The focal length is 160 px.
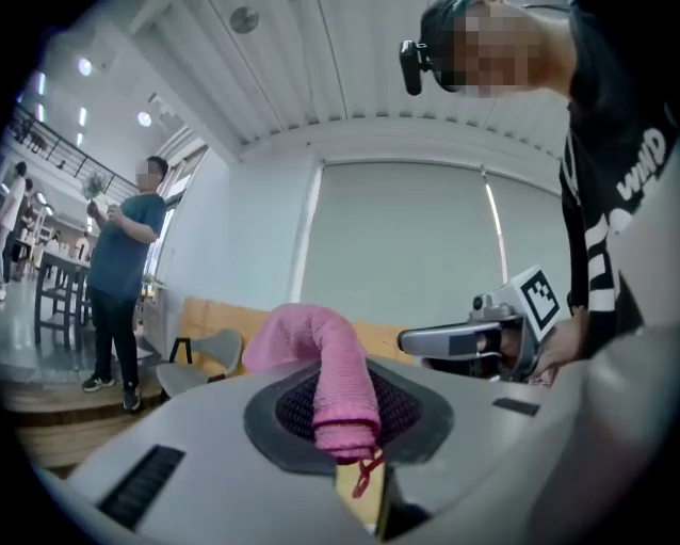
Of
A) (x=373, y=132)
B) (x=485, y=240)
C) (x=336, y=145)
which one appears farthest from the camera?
(x=336, y=145)

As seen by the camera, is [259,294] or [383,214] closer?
[259,294]

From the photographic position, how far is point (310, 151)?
4.851 feet

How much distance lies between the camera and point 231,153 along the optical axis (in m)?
1.536

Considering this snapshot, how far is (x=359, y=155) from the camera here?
59.40 inches

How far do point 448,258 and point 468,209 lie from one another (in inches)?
22.56

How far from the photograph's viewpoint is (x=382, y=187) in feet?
4.614

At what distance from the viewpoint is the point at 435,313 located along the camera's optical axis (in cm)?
108.8

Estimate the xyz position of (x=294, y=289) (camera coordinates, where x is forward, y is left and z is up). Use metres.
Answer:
(1.237, 0.358, -0.135)

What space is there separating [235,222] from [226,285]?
654 mm

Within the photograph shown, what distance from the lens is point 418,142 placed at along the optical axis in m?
1.268

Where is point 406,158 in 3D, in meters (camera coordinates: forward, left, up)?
(1.422, -0.706, 1.217)

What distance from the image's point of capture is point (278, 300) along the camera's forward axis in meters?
1.131

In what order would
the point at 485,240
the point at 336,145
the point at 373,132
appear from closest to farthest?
the point at 485,240, the point at 373,132, the point at 336,145

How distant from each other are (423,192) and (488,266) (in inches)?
34.67

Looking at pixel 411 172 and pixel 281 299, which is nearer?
pixel 281 299

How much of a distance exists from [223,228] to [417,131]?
2.228 metres

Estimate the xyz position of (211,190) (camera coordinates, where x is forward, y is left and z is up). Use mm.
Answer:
(1732, 1779, 1141)

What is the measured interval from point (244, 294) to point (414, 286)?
1.356 meters

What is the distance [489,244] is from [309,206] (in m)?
1.679

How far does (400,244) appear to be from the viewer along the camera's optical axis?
1247 mm

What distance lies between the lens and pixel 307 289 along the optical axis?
4.231 ft
